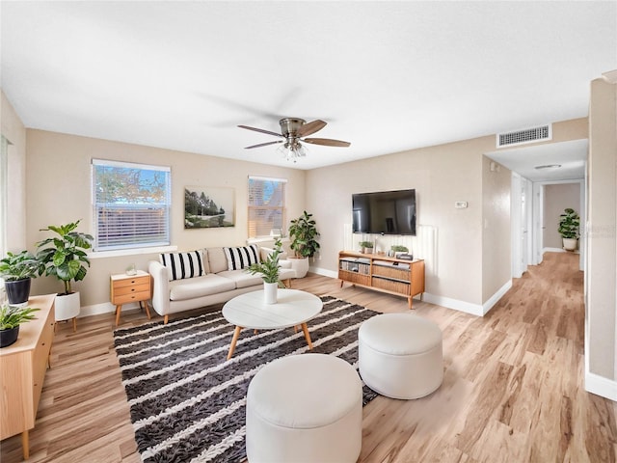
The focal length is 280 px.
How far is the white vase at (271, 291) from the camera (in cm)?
305.5
